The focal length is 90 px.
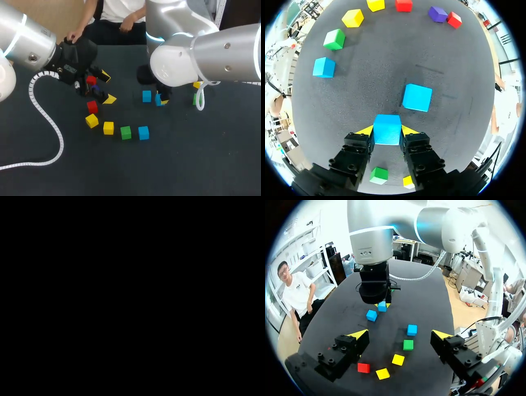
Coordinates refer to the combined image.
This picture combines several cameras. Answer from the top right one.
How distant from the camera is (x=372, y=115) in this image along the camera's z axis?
130 mm

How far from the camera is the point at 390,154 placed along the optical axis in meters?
0.132

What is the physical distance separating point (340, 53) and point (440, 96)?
0.191m

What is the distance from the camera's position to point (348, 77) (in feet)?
0.422

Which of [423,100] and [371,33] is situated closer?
[423,100]

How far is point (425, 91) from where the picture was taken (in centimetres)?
9.7

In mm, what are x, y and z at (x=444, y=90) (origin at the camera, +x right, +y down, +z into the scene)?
(90, -9, 124)

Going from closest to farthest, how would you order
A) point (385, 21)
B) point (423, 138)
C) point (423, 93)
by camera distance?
point (423, 138) < point (423, 93) < point (385, 21)

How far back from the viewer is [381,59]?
12.6cm

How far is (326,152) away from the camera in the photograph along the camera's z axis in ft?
0.457

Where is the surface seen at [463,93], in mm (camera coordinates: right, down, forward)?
(141, -3, 122)

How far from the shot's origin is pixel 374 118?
0.426 ft

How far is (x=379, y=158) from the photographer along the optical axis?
0.133 meters

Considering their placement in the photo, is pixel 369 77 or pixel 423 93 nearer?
pixel 423 93

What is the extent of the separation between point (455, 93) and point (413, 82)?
0.084 meters

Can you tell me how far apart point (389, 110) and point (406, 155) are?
74mm

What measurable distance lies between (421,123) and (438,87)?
0.064 meters
